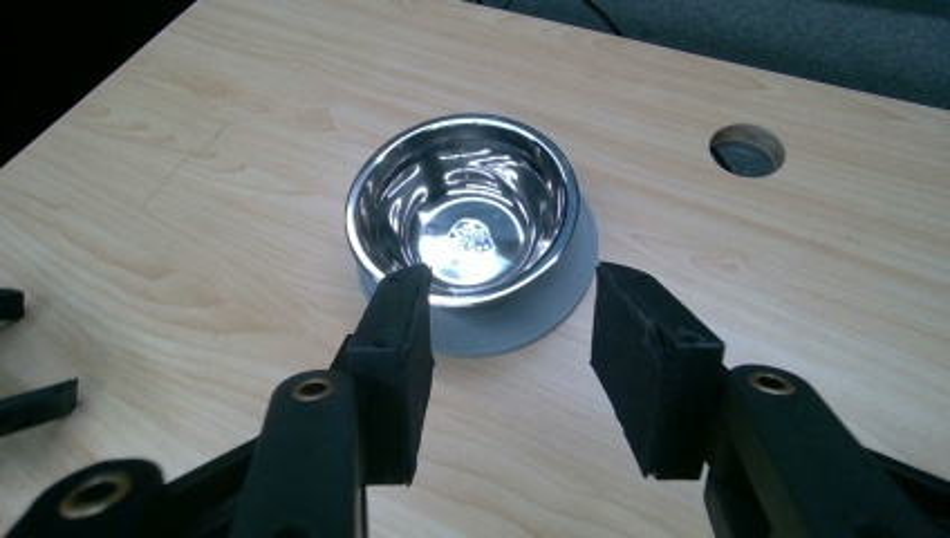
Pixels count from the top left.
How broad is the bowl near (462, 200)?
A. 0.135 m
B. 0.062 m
A

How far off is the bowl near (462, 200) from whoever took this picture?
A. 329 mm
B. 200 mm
A

